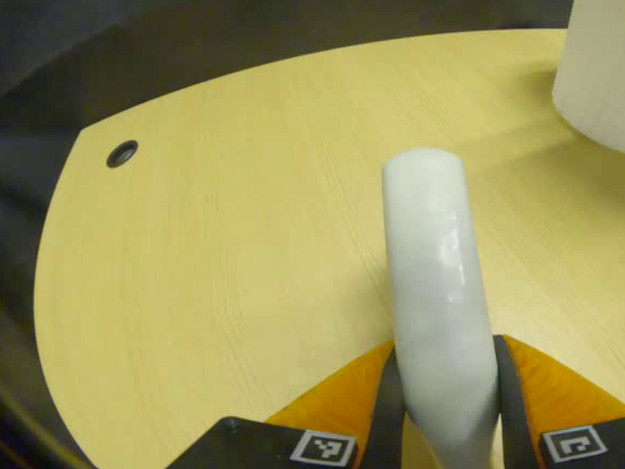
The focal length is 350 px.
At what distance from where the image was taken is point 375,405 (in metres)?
0.101

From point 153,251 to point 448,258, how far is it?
298mm

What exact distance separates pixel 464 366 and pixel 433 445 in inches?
1.66

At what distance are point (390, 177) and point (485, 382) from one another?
0.342 ft

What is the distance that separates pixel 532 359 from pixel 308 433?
0.091 meters

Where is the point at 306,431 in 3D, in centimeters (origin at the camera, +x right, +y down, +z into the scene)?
(-0.9, 6.4, 8.6)

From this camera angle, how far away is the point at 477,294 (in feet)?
0.386

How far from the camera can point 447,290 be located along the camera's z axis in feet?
0.387

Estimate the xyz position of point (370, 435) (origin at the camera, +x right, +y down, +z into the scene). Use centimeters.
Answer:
(1.0, 6.7, 8.4)

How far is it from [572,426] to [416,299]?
7.6 cm

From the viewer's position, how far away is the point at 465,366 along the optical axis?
10.8 cm

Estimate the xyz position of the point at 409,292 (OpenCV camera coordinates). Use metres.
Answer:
(0.035, 0.026, 0.125)

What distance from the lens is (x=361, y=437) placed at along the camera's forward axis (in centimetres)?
8.5

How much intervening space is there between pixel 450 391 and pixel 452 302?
3.9cm

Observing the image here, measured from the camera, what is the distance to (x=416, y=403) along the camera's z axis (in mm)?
112

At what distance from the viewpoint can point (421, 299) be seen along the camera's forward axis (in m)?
0.121

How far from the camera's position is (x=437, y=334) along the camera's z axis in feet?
0.376

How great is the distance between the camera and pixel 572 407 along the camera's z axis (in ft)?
0.231
